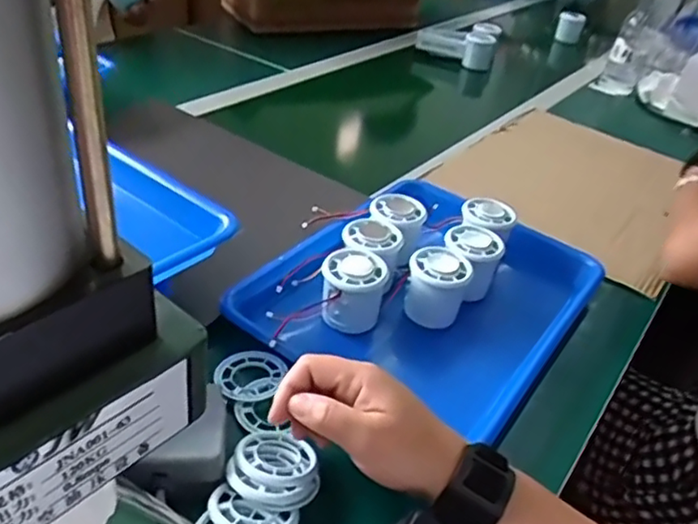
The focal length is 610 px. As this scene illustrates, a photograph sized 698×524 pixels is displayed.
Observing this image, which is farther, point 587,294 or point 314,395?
point 587,294

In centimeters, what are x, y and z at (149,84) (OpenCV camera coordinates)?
(-38.2, -33.9, 117.6)

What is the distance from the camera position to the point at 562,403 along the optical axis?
0.874 meters

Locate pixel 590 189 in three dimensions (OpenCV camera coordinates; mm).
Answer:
(448, -135, 1139)

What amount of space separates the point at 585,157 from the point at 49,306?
1069 mm

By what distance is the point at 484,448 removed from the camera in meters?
0.381

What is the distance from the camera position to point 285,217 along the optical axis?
0.750 metres

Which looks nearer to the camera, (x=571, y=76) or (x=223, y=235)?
(x=223, y=235)

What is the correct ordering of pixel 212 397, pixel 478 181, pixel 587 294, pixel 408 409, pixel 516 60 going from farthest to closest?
pixel 516 60, pixel 478 181, pixel 587 294, pixel 212 397, pixel 408 409

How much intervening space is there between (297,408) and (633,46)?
1213 millimetres

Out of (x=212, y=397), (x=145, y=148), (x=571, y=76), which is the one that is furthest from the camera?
(x=571, y=76)

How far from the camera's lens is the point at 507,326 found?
2.112 ft

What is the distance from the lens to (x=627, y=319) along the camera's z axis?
0.726m

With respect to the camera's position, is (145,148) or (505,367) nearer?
(505,367)

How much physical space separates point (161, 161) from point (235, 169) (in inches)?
3.86

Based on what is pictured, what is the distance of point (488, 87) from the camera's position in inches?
48.37

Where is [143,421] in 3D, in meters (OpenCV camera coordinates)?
(-0.059, 0.046, 0.177)

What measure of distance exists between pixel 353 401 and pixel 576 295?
378 millimetres

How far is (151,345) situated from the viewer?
17.9 centimetres

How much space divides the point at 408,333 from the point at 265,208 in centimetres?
26.2

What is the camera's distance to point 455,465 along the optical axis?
37.1 centimetres

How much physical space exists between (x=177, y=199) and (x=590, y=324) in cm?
52.6

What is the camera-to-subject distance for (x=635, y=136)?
139.4 cm
